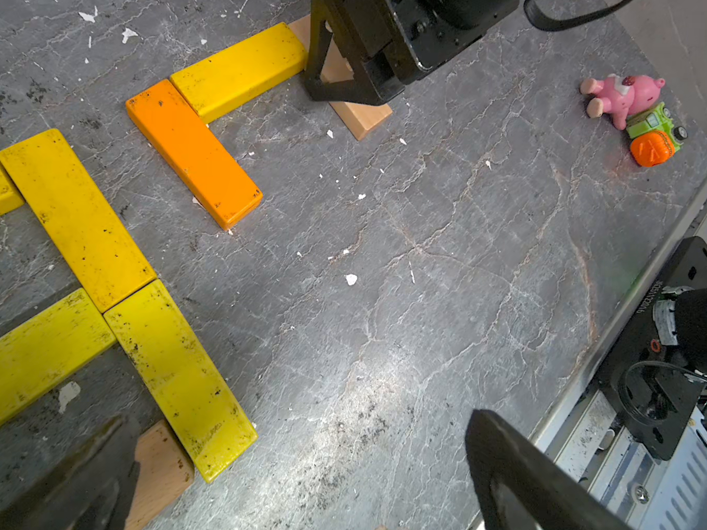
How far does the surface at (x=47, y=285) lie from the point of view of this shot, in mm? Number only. 153
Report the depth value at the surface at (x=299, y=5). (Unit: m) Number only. 0.254
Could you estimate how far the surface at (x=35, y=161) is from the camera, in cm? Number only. 14.9
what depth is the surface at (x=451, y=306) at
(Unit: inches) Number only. 10.0
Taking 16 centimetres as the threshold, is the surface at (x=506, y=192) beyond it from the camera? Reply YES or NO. YES
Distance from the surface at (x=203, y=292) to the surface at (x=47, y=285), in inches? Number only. 3.0
